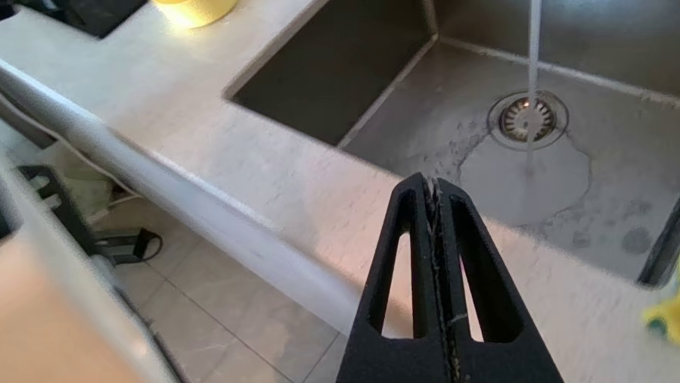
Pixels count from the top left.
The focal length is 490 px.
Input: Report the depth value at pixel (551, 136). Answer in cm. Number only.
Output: 69.1
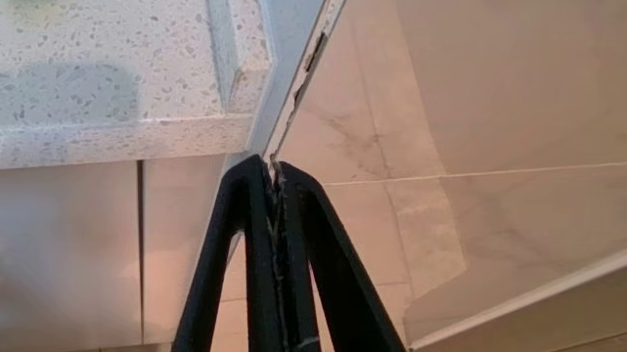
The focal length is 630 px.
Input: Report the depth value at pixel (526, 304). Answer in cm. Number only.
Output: 80.2
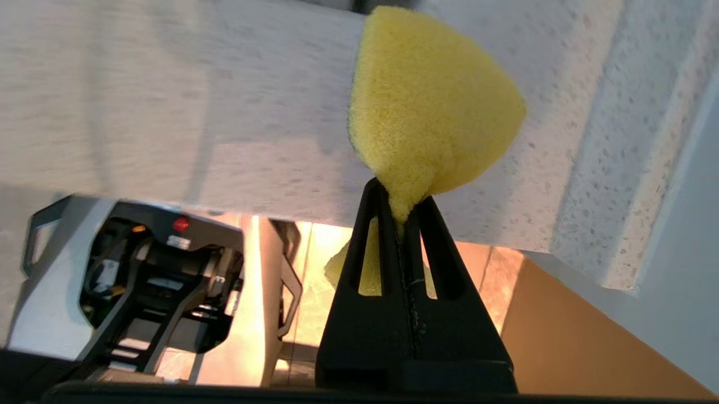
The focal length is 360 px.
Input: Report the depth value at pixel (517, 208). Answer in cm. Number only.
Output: 20.9
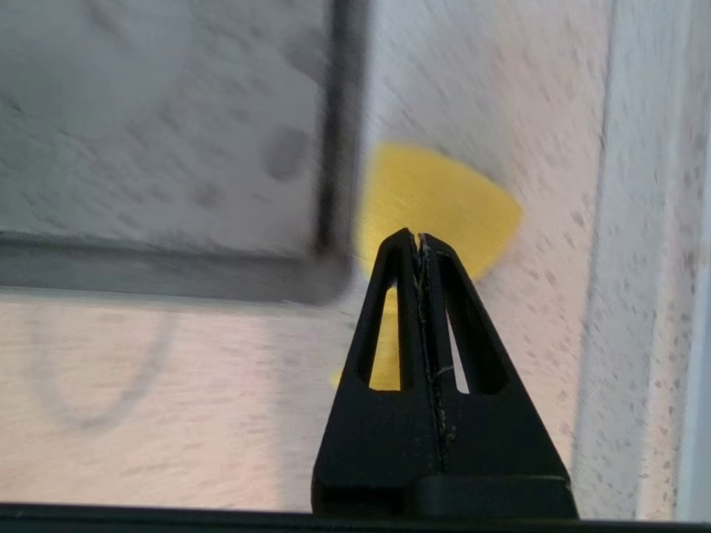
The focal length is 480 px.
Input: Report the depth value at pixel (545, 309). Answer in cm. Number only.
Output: 21.1
